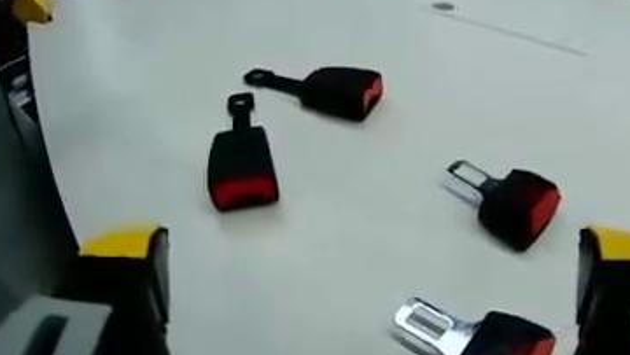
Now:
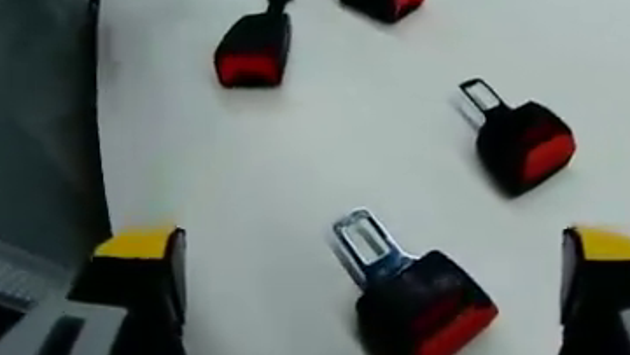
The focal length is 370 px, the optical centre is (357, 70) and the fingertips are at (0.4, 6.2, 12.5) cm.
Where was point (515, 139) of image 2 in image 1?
[514, 204]
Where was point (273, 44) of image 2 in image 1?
[265, 163]
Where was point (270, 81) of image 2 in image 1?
[268, 199]
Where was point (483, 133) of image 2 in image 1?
[483, 207]
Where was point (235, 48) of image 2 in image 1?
[228, 174]
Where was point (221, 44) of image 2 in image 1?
[209, 172]
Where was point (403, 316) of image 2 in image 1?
out of view
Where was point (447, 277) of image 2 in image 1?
[513, 329]
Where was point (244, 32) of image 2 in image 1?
[227, 155]
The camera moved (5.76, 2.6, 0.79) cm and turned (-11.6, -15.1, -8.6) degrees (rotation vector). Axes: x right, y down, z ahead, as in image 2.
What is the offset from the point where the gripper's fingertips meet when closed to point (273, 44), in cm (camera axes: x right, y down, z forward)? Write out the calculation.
Same point in image 1: (265, 163)
Lens distortion: small
Corrected for the turn = (265, 163) rotated by (11.6, 15.1, 8.6) degrees = (359, 78)
Disparity in x = 359 - 273 = 86 px
Pixels from centre = 359 - 357 = 2 px
Depth = (focal length × move right - pixels from centre × move ahead) / disparity = (370 × 5.76 - 2 × 0.79) / 86 = (2131.2 - 1.58) / 86 = 2129.62 / 86 = 24.8 cm
Right of the camera = (x - centre x) × depth / focal length = (273 - 357) × 24.8 / 370 = -5.6 cm
Down from the camera = (y - centre y) × depth / focal length = (44 - 70) × 24.8 / 370 = -1.7 cm
Offset = (right, down, depth) - fingertips = (-5.6, -1.7, 24.8) - (0.4, 6.2, 12.5) = (-6.0, -7.9, 12.3) cm
Between the fingers? no
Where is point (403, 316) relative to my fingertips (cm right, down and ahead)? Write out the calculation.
Same point in image 1: out of view, so can't triangulate
Depth by eye ≈ 11.9 cm
Right of the camera ≈ 1.8 cm
Down from the camera ≈ 9.5 cm
Offset = (right, down, depth) - fingertips = (1.8, 9.5, 11.9) - (0.4, 6.2, 12.5) = (1.4, 3.3, -0.6) cm
Between the fingers? no
